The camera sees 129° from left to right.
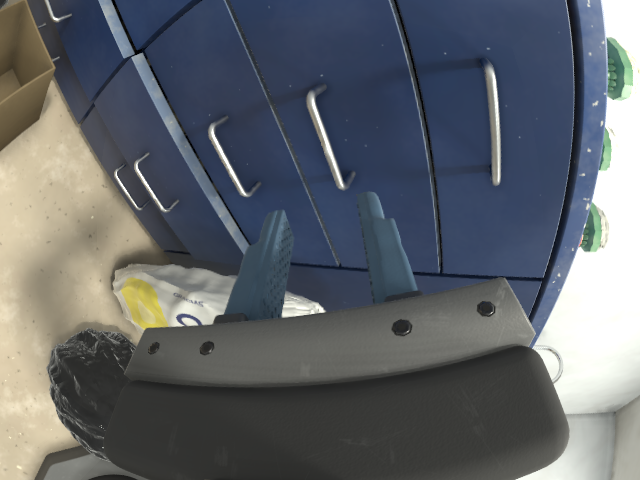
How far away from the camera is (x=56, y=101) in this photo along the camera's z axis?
0.37 m

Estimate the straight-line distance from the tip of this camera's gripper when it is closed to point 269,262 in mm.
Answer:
50

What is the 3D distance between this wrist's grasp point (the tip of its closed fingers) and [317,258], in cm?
22.6

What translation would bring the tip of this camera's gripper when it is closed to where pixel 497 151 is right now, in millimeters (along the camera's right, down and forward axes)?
(117, -47, 5)

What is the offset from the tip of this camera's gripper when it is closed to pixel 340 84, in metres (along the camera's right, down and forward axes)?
(0.014, -0.111, 0.049)

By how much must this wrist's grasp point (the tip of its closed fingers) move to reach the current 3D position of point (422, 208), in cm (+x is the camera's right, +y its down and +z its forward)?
(9.5, -1.7, 10.2)

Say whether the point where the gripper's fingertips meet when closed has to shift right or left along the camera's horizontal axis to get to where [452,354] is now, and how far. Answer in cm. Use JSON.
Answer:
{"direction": "right", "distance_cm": 2.5}

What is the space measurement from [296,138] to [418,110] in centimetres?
11.7

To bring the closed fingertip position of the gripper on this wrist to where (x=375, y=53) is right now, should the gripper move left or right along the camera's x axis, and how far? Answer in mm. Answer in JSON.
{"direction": "right", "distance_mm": 39}

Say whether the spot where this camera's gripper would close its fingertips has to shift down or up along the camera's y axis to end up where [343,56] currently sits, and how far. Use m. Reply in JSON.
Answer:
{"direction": "up", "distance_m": 0.127}

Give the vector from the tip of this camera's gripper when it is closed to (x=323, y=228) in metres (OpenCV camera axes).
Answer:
(0.002, -0.001, 0.179)

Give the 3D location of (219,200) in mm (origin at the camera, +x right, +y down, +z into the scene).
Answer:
(-138, -54, 371)

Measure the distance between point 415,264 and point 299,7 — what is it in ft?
0.92

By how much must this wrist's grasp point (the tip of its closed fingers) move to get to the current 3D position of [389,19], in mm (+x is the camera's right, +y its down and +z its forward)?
(46, -140, -2)

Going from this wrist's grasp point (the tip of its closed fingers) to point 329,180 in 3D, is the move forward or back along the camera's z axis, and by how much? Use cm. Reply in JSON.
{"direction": "forward", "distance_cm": 12.4}

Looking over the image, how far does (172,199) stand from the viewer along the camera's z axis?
394 millimetres

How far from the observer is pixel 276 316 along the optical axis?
110mm

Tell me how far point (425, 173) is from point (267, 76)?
6.41 inches

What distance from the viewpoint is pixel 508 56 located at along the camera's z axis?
13.4cm

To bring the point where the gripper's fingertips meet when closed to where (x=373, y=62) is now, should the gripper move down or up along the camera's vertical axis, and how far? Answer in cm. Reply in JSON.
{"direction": "up", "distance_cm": 11.9}
